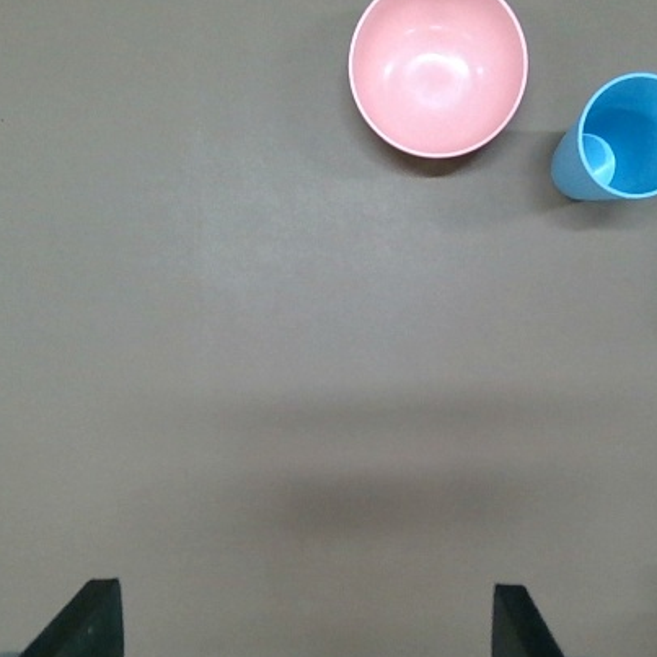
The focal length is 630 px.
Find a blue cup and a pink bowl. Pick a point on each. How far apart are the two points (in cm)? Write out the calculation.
Blue cup: pixel (631, 144), depth ~ 49.8 cm
Pink bowl: pixel (439, 51), depth ~ 50.8 cm
Gap in the image plane ~ 17.1 cm
Depth gap = 50.8 - 49.8 = 1.0 cm
Distance = sqrt(gap in the image plane**2 + depth gap**2) = sqrt(17.1**2 + 1.0**2) = 17.1 cm
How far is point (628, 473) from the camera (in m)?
0.564
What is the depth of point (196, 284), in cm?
54.3
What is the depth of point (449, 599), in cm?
57.8
